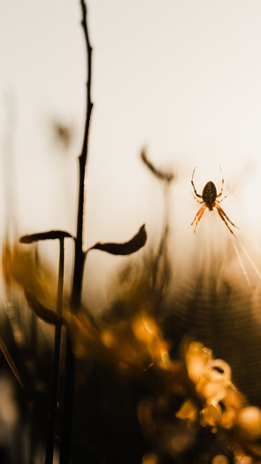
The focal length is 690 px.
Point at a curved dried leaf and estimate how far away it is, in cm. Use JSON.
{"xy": [125, 246], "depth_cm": 24.5}
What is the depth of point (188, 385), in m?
0.25
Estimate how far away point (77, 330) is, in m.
0.23
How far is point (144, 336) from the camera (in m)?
0.26
